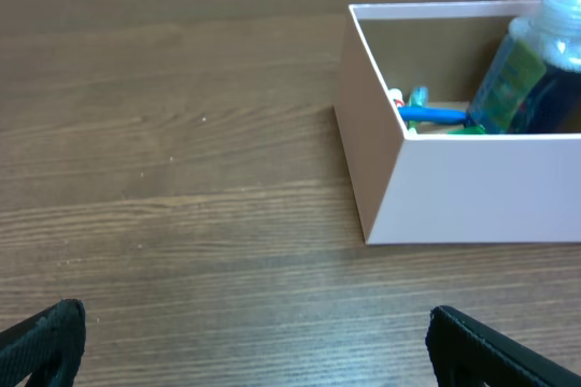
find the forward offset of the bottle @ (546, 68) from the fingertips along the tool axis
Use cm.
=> About 20.0 cm.
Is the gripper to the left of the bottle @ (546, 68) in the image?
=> Yes.
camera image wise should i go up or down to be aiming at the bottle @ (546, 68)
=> Up.
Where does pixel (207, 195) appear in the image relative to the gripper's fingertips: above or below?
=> Above.
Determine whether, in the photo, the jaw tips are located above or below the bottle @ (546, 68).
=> Below.
